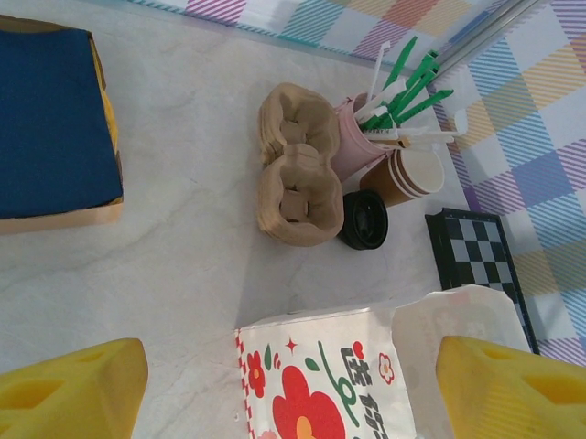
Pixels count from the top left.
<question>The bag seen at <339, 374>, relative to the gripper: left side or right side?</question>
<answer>It's right for the bag seen at <339, 374>.</answer>
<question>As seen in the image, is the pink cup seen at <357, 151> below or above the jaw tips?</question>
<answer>In the image, the pink cup seen at <357, 151> is above the jaw tips.</answer>
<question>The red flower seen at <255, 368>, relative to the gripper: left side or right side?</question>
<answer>It's left for the red flower seen at <255, 368>.</answer>
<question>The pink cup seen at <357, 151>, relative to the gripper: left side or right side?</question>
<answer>It's right for the pink cup seen at <357, 151>.</answer>
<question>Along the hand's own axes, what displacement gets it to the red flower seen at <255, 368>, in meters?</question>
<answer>Move 0.035 meters left, 0.232 meters down and 0.203 meters forward.</answer>
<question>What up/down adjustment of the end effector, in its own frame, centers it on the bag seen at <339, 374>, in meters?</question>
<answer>The up/down move of the end effector in its own frame that lines it up with the bag seen at <339, 374> is 0.142 meters down.</answer>
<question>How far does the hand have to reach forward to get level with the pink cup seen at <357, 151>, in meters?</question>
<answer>About 0.428 meters.</answer>
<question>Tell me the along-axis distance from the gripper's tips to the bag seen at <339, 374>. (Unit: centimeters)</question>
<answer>Something like 11.6 centimeters.</answer>
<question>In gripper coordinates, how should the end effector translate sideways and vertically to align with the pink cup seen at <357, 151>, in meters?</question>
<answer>Aligning the claw with the pink cup seen at <357, 151> in the tool frame takes 0.098 meters right and 0.062 meters down.</answer>
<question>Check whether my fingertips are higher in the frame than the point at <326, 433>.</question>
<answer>Yes.</answer>
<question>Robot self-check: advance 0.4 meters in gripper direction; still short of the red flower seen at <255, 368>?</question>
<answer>No</answer>
